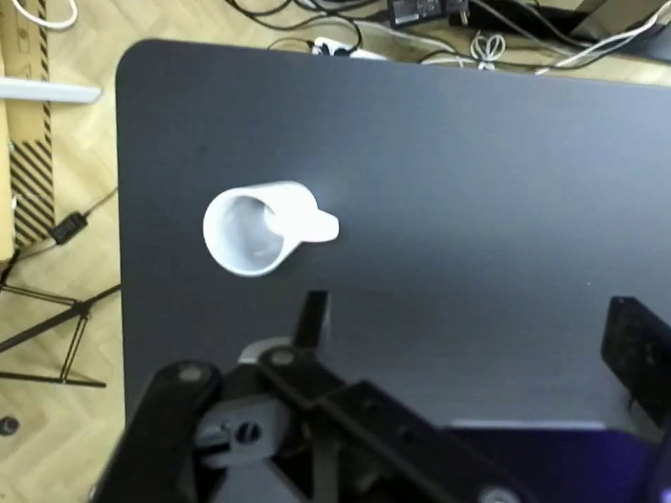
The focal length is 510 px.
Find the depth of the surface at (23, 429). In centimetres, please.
227.3 cm
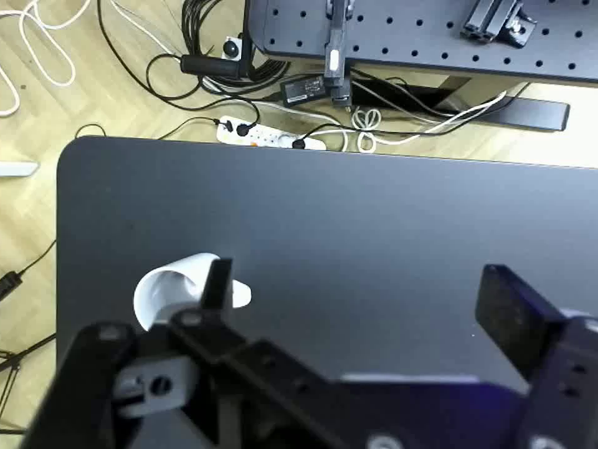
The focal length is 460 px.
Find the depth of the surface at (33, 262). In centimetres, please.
188.6 cm
